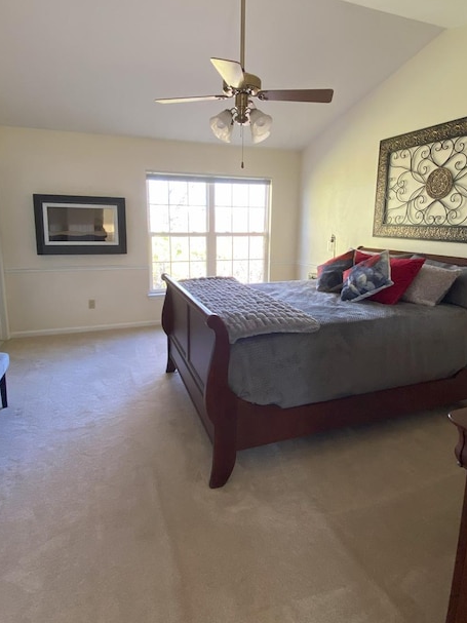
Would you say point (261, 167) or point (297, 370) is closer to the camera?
point (297, 370)

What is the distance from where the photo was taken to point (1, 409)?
276cm

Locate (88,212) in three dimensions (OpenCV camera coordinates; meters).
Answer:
(-1.74, -1.20, 4.26)

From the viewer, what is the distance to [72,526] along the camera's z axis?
1.77 metres

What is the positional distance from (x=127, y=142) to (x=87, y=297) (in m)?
1.98

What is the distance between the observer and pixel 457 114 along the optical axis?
9.36 feet

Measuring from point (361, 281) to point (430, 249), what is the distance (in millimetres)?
939

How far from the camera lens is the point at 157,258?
4.83 metres

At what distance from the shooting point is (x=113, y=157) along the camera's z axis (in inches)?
167

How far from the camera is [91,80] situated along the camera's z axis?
126 inches

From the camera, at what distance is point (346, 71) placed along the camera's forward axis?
128 inches

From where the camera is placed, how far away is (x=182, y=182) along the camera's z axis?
4.68m

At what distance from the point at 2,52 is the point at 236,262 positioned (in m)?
3.42

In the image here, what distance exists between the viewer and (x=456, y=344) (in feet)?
8.14

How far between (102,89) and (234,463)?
3.48 m

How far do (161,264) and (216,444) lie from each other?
10.9ft

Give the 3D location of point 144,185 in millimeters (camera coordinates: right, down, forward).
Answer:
(-1125, -1604, 4422)

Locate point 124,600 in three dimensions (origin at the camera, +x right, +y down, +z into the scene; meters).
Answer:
(-0.40, 1.06, 1.44)

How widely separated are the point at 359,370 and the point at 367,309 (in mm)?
526

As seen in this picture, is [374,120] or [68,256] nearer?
[374,120]

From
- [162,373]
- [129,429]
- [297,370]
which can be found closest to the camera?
[297,370]

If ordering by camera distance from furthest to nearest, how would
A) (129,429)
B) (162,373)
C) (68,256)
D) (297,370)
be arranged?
(68,256)
(162,373)
(129,429)
(297,370)

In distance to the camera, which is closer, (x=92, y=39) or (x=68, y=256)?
(x=92, y=39)
